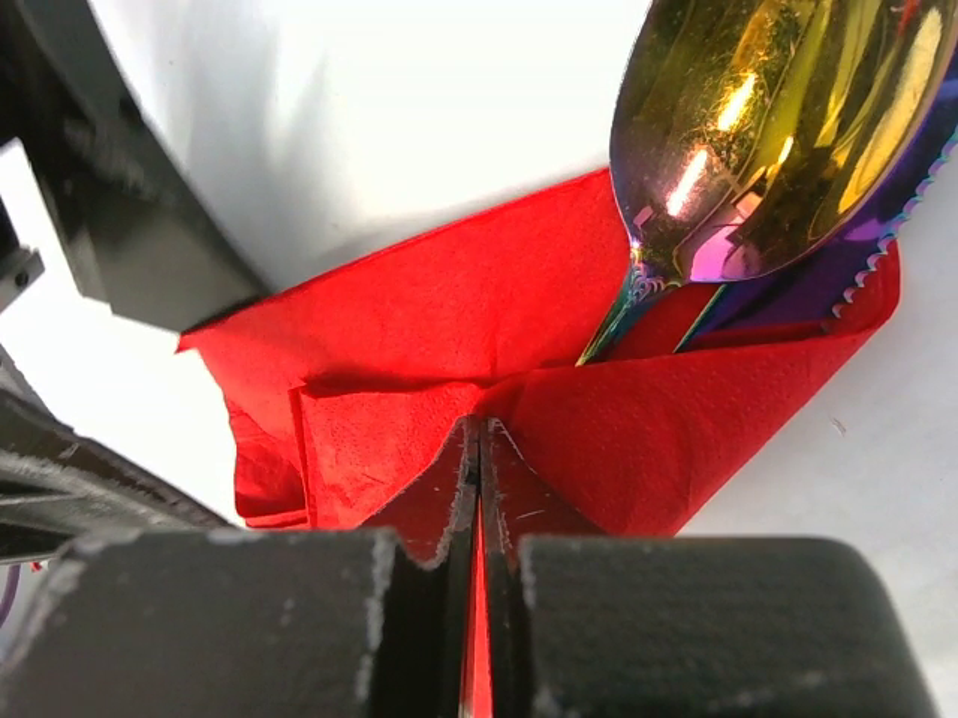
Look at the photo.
fingertips → the spoon at (771, 126) (cm): 9
end effector tip to the paper napkin at (406, 331) distance (cm): 3
